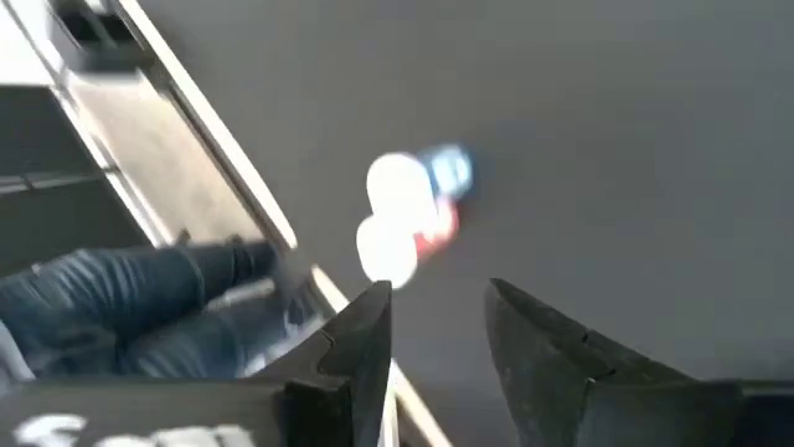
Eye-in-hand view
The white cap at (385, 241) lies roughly 3 inches from the fingertips.
